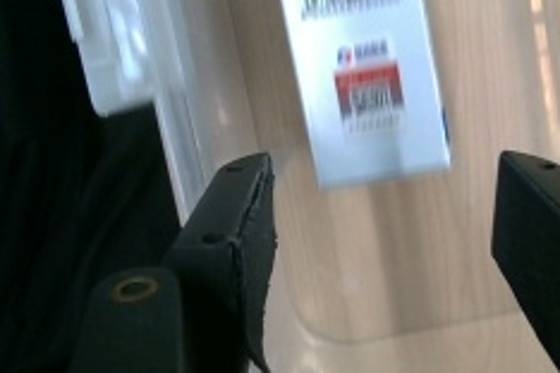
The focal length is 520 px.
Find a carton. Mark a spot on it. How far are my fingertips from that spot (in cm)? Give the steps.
Where the fingertips would meet: at (381, 195), depth ≈ 11.2 cm
Carton: at (350, 13), depth ≈ 12.8 cm
Ahead = object depth - fingertip depth = 12.8 - 11.2 = 1.6 cm
Right of the fingertips ≈ -0.6 cm
Down from the fingertips ≈ -4.4 cm
Total distance = √(ahead² + right² + down²) = √(1.6² + (-0.6)² + (-4.4)²) = 4.7 cm
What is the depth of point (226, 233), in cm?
7.5
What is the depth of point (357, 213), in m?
0.23
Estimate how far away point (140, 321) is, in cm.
6.2
